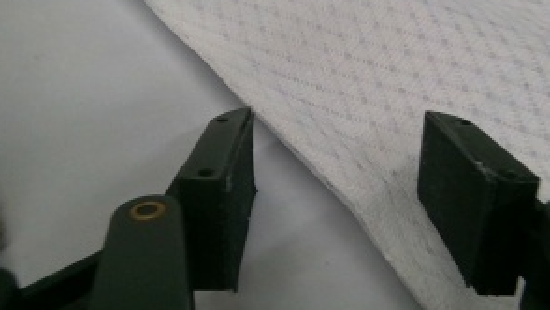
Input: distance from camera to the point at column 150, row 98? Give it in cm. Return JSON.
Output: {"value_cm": 12.1}
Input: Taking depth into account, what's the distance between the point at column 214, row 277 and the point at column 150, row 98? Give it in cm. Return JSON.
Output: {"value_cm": 6.4}
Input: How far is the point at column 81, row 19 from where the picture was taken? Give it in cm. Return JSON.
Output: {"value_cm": 13.5}
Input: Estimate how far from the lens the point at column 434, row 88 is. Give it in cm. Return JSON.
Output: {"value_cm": 12.1}
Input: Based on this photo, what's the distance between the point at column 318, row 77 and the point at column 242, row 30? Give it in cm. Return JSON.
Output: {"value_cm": 3.1}
